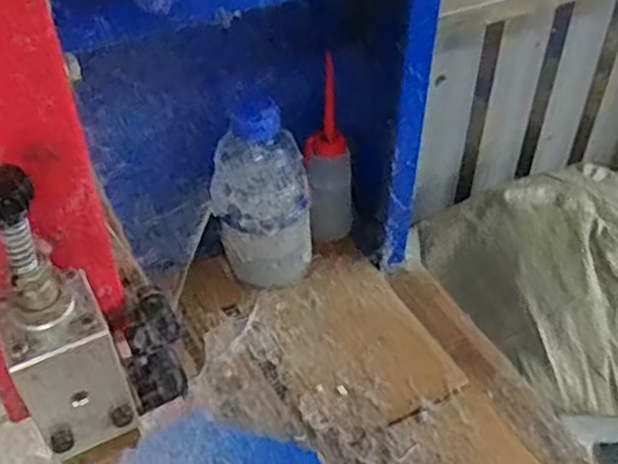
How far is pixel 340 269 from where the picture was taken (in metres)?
0.701

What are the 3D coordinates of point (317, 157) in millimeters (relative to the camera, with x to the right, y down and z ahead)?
(8, -70, 682)

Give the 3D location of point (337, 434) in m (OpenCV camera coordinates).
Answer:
(0.023, 0.159, 0.571)

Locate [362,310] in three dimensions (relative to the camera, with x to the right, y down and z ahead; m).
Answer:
(0.049, 0.072, 0.666)

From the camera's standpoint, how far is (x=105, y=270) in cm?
28.0

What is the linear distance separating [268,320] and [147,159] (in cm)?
17.7

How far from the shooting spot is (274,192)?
606 millimetres

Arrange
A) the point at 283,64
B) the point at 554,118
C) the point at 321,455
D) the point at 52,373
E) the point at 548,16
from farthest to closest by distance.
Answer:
1. the point at 554,118
2. the point at 548,16
3. the point at 283,64
4. the point at 321,455
5. the point at 52,373

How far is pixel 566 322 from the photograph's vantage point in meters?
0.771

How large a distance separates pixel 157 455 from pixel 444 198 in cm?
51.3

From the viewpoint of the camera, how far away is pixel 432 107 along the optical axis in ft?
2.842

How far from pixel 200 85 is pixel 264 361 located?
240 millimetres

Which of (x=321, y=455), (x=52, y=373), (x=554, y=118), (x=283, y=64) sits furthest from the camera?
(x=554, y=118)

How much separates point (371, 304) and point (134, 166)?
0.807 feet

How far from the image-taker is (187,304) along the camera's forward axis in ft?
2.203

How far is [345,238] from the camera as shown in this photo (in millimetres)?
729

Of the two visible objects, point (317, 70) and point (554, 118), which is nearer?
point (317, 70)

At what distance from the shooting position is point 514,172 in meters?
0.945

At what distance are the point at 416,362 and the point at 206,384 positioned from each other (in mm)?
180

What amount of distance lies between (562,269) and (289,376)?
351mm

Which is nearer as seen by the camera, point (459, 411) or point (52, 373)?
point (52, 373)

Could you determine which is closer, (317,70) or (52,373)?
(52,373)

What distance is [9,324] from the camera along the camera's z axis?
25.0cm
